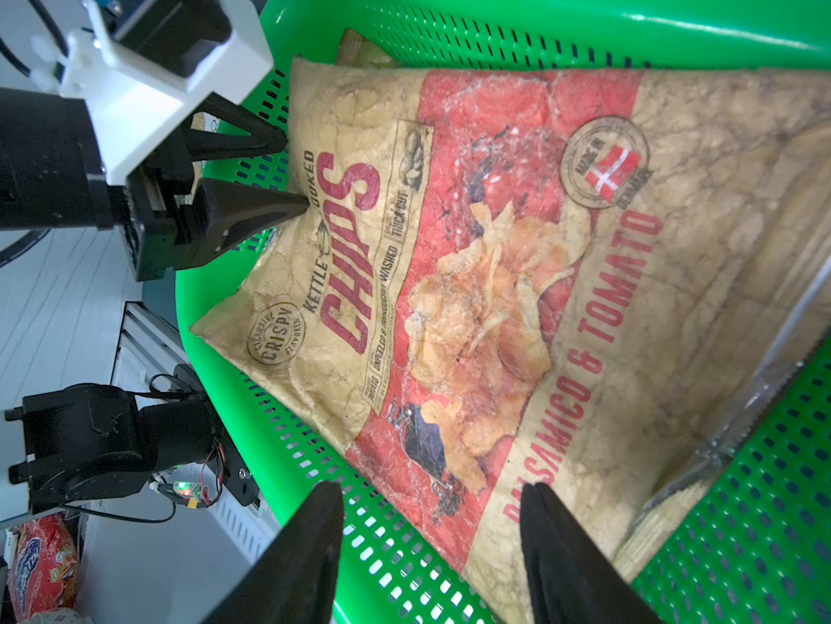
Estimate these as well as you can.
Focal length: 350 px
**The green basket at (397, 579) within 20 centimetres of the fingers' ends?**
yes

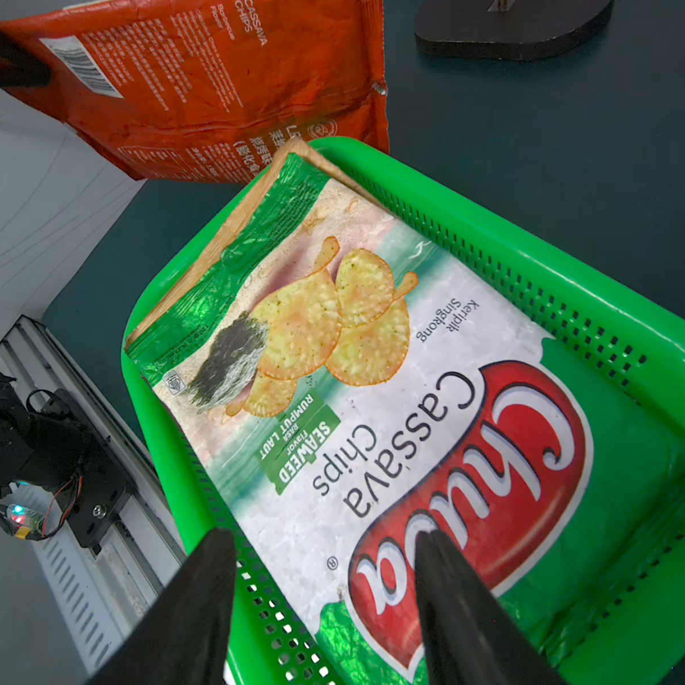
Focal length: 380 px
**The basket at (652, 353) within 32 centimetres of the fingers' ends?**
yes

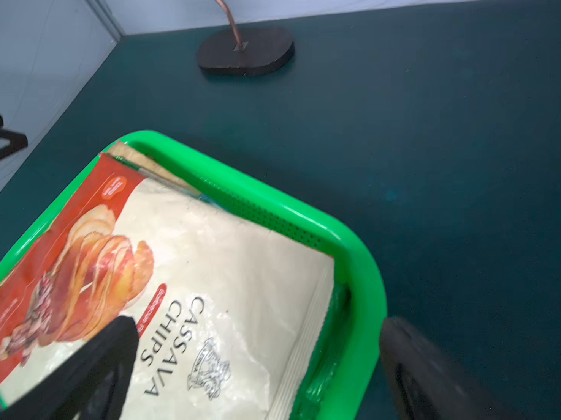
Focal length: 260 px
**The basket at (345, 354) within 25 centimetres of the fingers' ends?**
yes

